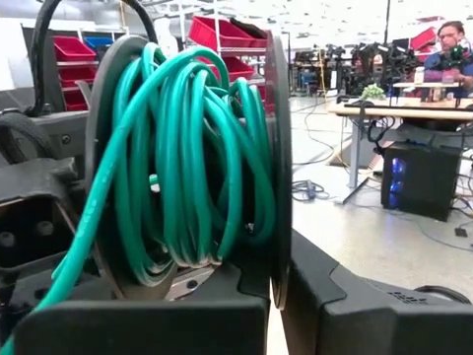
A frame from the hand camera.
> Checking: how far is the dark spool located at <281, 168> from my camera right now?
roughly 7.9 centimeters
> How much should the hand move up or down, in its own frame, to line up with the dark spool located at <281, 168>?
up 3.0 centimeters
